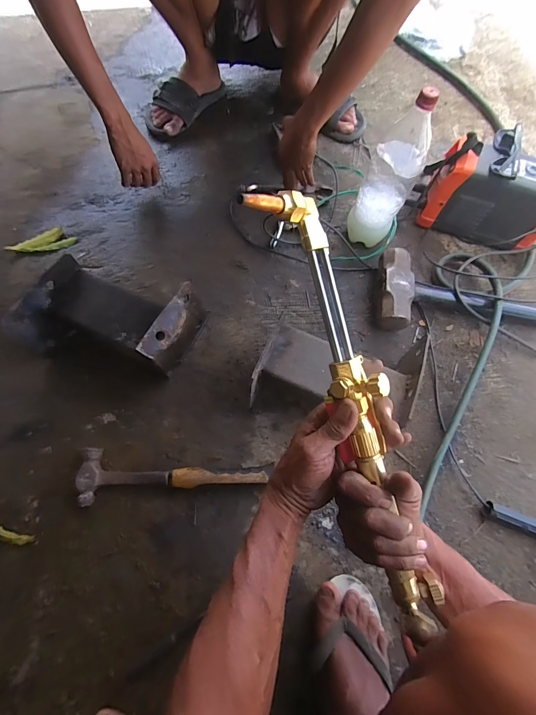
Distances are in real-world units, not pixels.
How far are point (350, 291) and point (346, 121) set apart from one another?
463mm

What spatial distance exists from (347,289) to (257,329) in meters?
0.210

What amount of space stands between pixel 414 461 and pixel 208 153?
2.740 ft

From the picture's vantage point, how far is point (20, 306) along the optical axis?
0.557 m

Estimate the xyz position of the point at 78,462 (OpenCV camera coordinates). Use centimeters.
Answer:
(-31.1, 17.2, 57.1)

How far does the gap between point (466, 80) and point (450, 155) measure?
502 mm

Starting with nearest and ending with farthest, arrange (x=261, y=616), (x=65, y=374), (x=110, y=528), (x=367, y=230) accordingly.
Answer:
(x=261, y=616)
(x=110, y=528)
(x=65, y=374)
(x=367, y=230)

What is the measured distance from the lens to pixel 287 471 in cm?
34.1

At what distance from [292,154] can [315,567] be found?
737mm

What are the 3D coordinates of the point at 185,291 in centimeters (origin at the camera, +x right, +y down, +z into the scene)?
(-13.8, -11.1, 58.3)

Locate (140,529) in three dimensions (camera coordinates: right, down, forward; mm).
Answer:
(-202, 271, 550)

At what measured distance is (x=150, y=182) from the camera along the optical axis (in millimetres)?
755

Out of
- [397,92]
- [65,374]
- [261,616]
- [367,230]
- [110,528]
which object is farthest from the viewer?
[397,92]

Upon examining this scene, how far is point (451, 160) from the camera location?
26.84 inches

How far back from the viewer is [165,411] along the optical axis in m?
0.619

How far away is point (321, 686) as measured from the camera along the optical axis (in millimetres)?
463

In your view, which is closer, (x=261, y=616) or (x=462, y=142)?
(x=261, y=616)

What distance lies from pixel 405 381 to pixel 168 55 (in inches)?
42.85

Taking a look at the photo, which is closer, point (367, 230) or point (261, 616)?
point (261, 616)

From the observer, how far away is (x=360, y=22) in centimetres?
51.2

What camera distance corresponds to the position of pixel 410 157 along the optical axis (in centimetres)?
57.4

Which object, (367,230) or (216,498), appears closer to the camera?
(216,498)

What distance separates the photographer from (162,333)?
565 millimetres
